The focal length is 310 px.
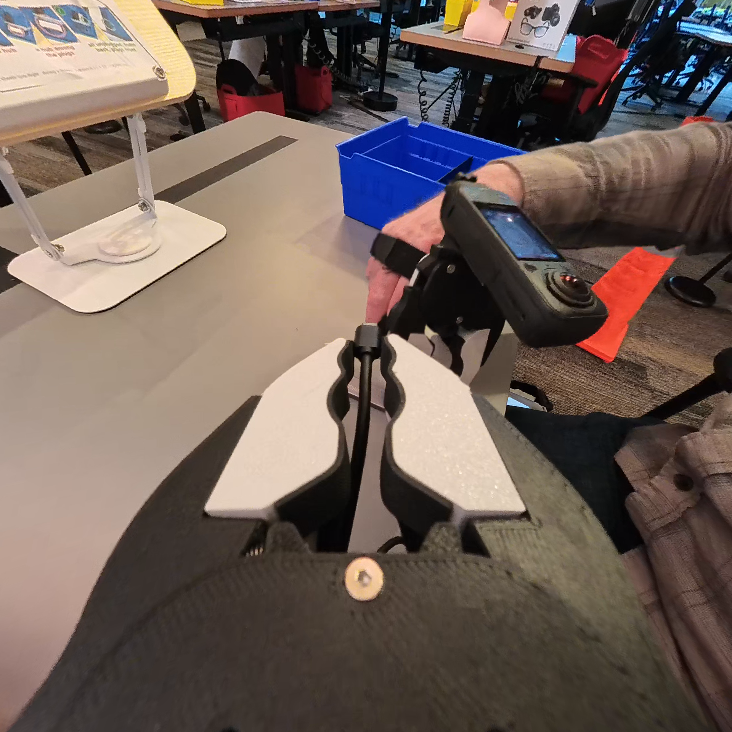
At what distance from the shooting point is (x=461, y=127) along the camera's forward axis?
1580 mm

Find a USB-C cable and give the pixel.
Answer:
(361, 419)

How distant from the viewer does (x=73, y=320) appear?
13.46 inches

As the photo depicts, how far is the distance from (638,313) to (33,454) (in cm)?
213.8

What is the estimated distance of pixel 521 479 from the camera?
6.9 centimetres

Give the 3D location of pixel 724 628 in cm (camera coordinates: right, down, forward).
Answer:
(21.4, 15.7, 18.4)

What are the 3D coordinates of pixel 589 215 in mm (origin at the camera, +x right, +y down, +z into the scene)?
(186, -126, 256)

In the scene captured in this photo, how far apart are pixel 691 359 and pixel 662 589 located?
174.1 cm

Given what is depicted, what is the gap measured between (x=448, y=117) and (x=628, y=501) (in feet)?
10.57

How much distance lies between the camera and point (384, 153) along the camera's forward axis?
0.54 metres

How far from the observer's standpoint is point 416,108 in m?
3.41

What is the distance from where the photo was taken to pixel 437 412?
8.7 centimetres

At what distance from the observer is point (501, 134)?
240.7cm

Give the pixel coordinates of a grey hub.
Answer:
(377, 398)

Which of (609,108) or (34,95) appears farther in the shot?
(609,108)

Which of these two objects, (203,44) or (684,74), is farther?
(684,74)

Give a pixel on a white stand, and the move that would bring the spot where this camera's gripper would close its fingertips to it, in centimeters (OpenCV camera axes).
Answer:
(119,257), offset (-32.1, -13.0, 25.6)

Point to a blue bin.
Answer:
[395,174]

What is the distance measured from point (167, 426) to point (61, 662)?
27.3 cm

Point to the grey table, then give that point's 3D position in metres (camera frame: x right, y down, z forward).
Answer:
(198, 356), at (-0.179, -0.010, 0.328)

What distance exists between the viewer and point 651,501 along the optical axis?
24.4 cm
